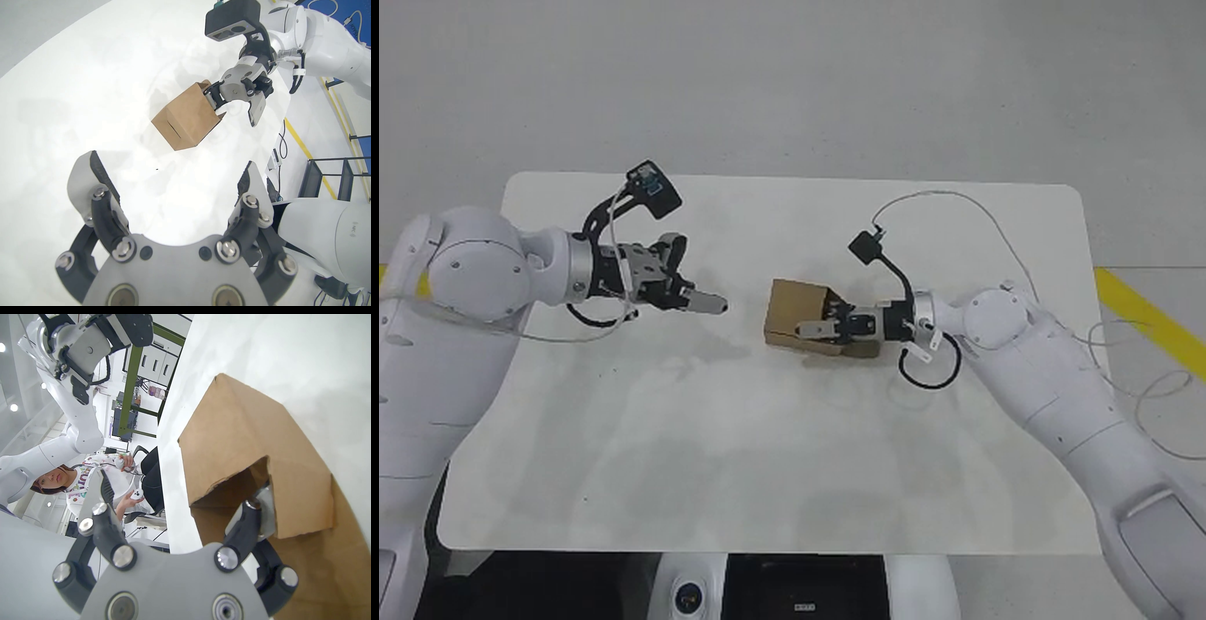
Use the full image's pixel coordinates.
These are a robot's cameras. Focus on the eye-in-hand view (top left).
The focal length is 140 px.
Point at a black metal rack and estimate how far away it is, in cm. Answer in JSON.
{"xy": [327, 174], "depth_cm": 180.1}
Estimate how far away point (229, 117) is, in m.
0.387
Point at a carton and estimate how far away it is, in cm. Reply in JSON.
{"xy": [185, 123], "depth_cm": 23.4}
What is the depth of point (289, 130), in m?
1.654
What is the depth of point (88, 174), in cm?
8.5
